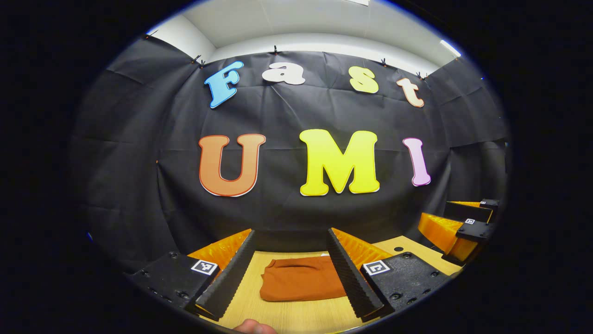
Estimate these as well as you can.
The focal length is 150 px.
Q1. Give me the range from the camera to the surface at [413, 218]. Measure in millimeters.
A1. 614 mm

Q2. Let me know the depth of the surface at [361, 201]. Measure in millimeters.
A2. 593 mm

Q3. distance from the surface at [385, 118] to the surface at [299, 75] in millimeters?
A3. 528 mm

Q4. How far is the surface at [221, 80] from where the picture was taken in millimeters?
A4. 615 mm

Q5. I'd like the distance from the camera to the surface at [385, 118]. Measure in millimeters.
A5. 634 mm

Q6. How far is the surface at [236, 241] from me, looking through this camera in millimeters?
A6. 109 mm

